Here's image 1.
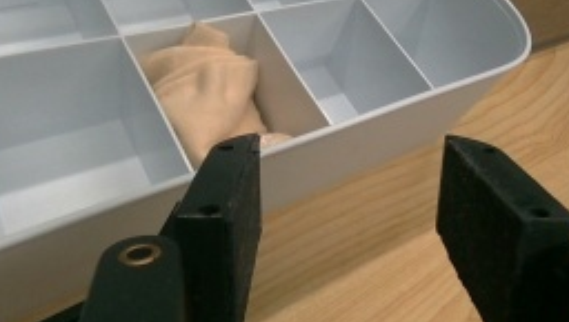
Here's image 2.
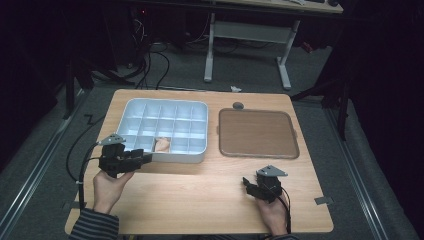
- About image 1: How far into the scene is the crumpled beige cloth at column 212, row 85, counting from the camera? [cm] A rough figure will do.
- Close to 20 cm.
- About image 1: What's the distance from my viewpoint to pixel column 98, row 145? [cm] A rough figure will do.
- About 22 cm from the camera.
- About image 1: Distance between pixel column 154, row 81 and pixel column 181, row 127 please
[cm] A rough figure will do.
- About 3 cm.
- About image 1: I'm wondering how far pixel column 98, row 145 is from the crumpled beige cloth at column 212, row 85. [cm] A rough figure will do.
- I get 6 cm.
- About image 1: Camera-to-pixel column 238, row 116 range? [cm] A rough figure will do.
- It's 21 cm away.
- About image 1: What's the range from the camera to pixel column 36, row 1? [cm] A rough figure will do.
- Approximately 25 cm.
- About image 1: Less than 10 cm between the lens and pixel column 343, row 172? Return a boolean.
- False
